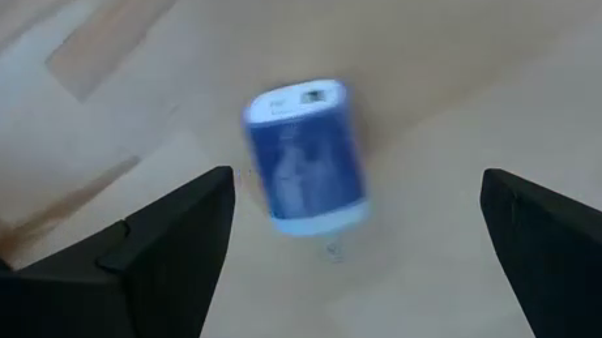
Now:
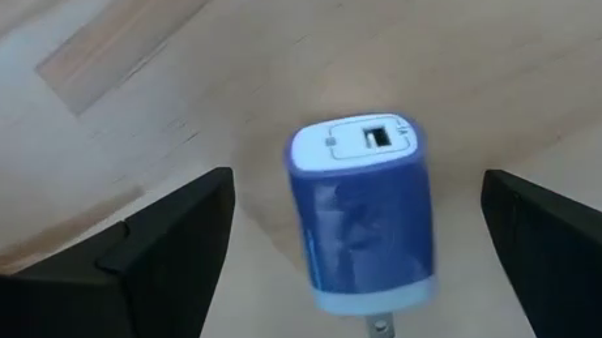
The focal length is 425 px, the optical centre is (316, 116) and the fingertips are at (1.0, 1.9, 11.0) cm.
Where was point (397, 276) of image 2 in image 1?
[335, 203]
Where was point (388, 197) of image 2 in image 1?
[320, 139]
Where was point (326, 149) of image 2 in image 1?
[272, 107]
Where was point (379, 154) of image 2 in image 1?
[310, 107]
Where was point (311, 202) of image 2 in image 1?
[262, 148]
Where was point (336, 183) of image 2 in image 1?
[278, 131]
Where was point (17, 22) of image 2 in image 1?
[26, 27]
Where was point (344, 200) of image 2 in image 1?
[286, 143]
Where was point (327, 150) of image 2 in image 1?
[272, 108]
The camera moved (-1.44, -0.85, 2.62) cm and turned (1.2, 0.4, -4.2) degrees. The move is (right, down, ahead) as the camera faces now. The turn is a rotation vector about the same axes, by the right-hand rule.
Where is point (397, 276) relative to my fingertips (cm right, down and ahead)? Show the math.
In image 1: (335, 203)
Lens distortion: small
Corrected for the turn = (335, 203) rotated by (-1.2, -0.4, 4.2) degrees = (325, 213)
Shift in x = 325 - 397 = -72 px
Pixels from centre = 325 - 316 = 9 px
Depth = (focal length · move right - pixels from centre · move ahead) / shift = (425 · (-1.44) - 9 · 2.62) / (-72) = (-612 - 23.58) / (-72) = -635.58 / (-72) = 8.8 cm
Right of the camera = (x - centre x) · depth / focal length = (397 - 316) · 8.8 / 425 = 1.7 cm
Down from the camera = (y - centre y) · depth / focal length = (276 - 116) · 8.8 / 425 = 3.3 cm
Offset = (right, down, depth) - fingertips = (1.7, 3.3, 8.8) - (1.0, 1.9, 11.0) = (0.7, 1.4, -2.2) cm
Between the fingers? yes
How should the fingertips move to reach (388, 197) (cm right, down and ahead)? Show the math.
In image 1: (320, 139)
Lens distortion: small
Corrected for the turn = (320, 139) rotated by (-1.2, -0.4, 4.2) degrees = (315, 148)
Shift in x = 315 - 388 = -73 px
Pixels from centre = 315 - 316 = -1 px
Depth = (focal length · move right - pixels from centre · move ahead) / shift = (425 · (-1.44) - (-1) · 2.62) / (-73) = (-612 - (-2.62)) / (-73) = -609.38 / (-73) = 8.3 cm
Right of the camera = (x - centre x) · depth / focal length = (388 - 316) · 8.3 / 425 = 1.4 cm
Down from the camera = (y - centre y) · depth / focal length = (197 - 116) · 8.3 / 425 = 1.6 cm
Offset = (right, down, depth) - fingertips = (1.4, 1.6, 8.3) - (1.0, 1.9, 11.0) = (0.4, -0.3, -2.7) cm
Between the fingers? maybe
